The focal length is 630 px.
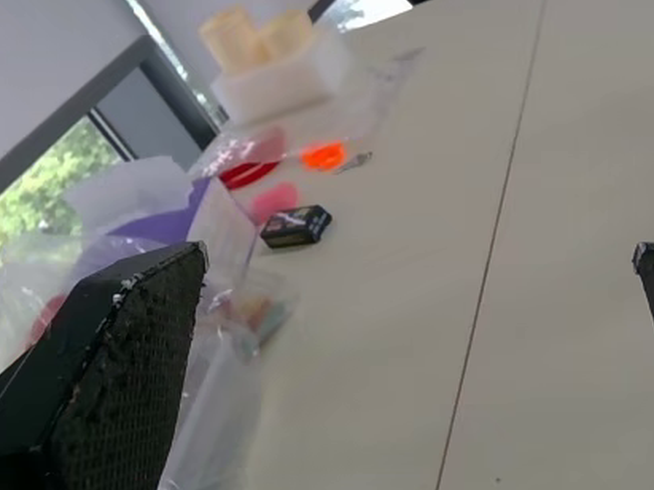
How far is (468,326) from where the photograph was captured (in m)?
0.30

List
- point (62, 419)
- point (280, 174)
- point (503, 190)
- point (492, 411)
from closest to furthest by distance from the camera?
point (62, 419), point (492, 411), point (503, 190), point (280, 174)

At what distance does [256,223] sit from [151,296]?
1.384 ft

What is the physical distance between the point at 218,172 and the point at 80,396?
58.1 cm

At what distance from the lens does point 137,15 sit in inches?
40.15

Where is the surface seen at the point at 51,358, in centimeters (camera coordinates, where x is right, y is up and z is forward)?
(-2.9, -1.2, 6.7)

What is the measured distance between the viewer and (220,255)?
0.41m

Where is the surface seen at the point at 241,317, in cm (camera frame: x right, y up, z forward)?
(-4.9, -4.2, 37.2)

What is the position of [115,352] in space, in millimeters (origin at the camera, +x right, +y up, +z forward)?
(-23, -12, 70)

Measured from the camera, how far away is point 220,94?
27.86 inches

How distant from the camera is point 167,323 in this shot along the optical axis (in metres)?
0.09

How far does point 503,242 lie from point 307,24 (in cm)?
39.2

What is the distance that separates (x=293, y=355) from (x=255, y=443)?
55 mm

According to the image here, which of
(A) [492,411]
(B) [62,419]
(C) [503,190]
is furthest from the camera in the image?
(C) [503,190]

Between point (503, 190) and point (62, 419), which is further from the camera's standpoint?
point (503, 190)

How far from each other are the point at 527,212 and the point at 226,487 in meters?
0.21

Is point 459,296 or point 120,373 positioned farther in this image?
point 459,296

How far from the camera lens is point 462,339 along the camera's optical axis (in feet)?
0.97

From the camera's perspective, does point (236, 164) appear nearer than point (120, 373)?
No

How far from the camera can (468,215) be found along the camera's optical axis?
1.211 feet

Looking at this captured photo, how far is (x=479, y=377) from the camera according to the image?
0.28 m

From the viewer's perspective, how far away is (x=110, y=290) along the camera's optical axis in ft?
0.25

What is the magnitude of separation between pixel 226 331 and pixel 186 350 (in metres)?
0.27
